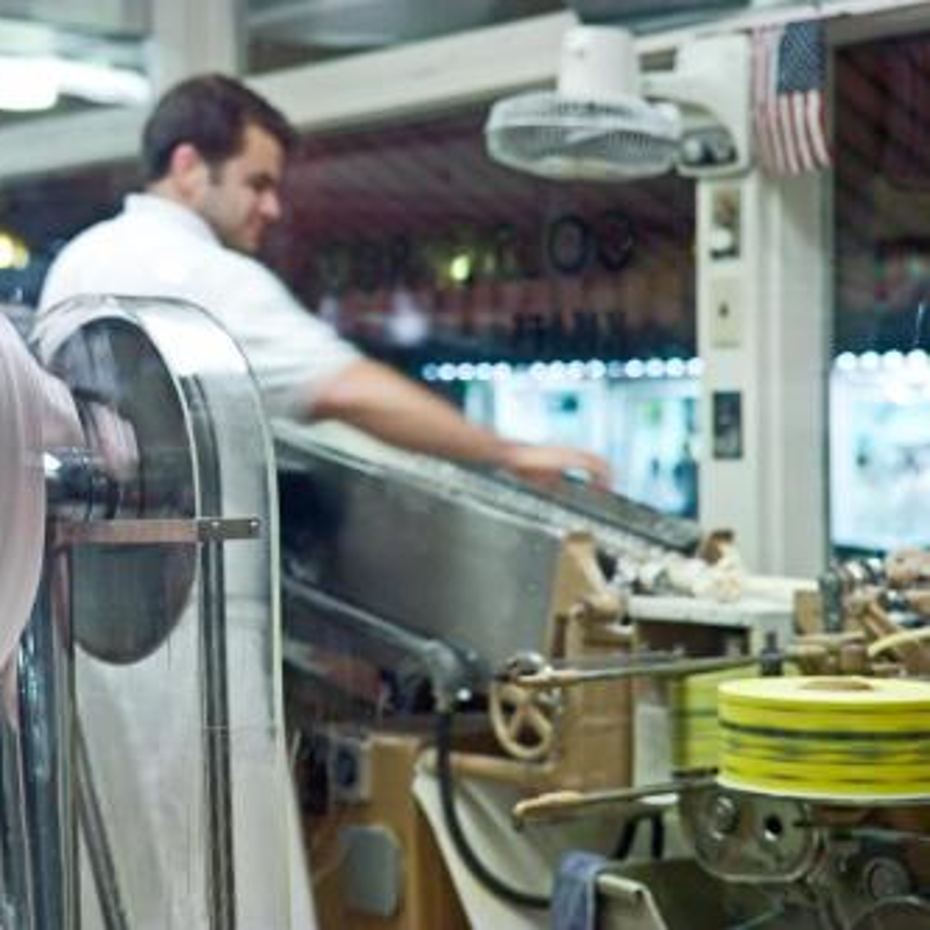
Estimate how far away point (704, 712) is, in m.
2.133
